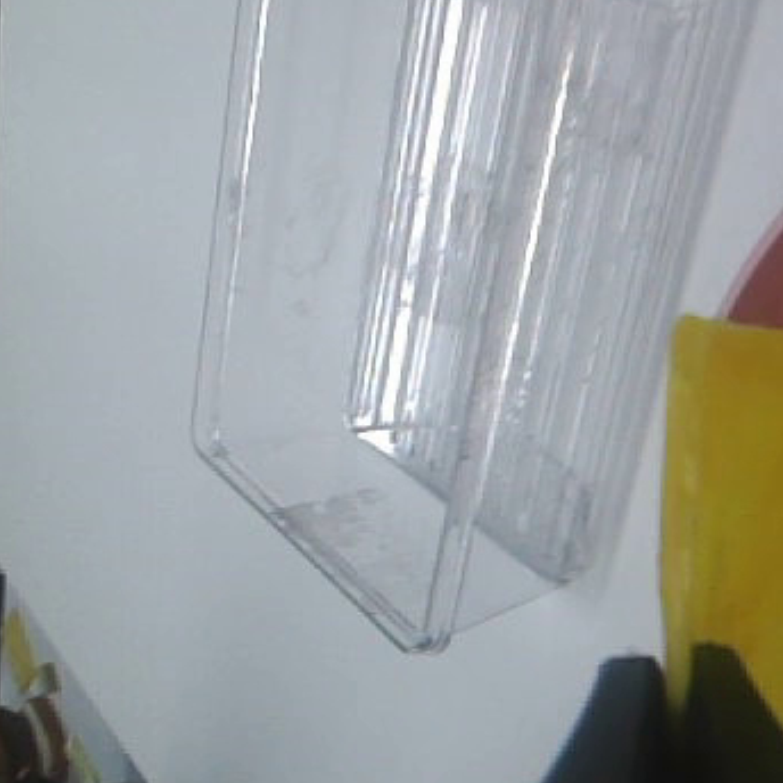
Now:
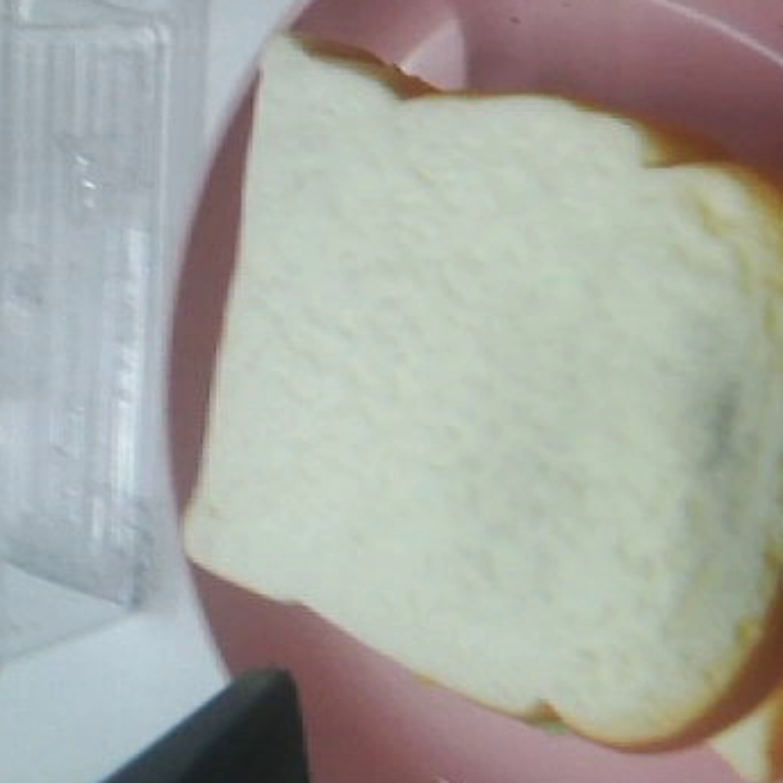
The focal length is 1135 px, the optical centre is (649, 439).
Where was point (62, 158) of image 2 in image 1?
[562, 95]
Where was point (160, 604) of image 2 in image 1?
[582, 586]
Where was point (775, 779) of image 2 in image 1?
out of view
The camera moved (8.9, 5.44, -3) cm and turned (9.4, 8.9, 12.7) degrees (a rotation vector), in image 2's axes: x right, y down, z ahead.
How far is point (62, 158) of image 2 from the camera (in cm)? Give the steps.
In image 1: (562, 95)
Lens distortion: small
With the camera's turn undone = (562, 95) rotated by (-9.4, -8.9, -12.7) degrees = (335, 329)
Shift in x = 335 - 62 = 273 px
Pixels from centre = 335 - 649 = -314 px
Depth = (focal length × move right - pixels from centre × move ahead) / shift = (1135 × 8.9 - (-314) × (-3)) / 273 = (10101.5 - 942) / 273 = 9159.5 / 273 = 33.6 cm
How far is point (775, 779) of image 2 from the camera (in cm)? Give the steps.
In image 1: out of view, so can't triangulate
Depth by eye ≈ 20.5 cm
